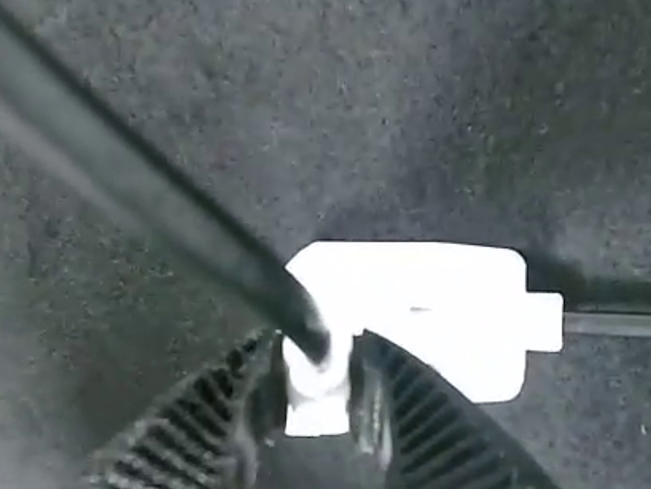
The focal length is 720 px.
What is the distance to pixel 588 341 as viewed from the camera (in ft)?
0.484

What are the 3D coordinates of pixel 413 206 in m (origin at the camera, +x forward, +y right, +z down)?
(0.151, 0.018, -0.008)

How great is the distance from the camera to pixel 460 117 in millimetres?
142

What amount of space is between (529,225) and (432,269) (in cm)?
2.2

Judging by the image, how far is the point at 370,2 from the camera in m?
0.141

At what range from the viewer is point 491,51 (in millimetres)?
137

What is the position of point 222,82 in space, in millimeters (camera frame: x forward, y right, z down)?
(156, -22, -35)

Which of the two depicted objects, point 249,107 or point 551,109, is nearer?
point 551,109

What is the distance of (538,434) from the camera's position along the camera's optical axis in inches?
6.21

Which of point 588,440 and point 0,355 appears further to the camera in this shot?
point 0,355

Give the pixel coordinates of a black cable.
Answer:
(85,147)

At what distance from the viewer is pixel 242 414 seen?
10.5 cm

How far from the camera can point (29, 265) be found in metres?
0.190

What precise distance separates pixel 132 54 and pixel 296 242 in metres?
0.054

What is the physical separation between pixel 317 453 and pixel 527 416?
53mm

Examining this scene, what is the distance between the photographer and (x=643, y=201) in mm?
135

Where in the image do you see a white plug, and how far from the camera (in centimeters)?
(421,308), 14.3 centimeters

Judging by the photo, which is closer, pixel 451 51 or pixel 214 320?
pixel 451 51
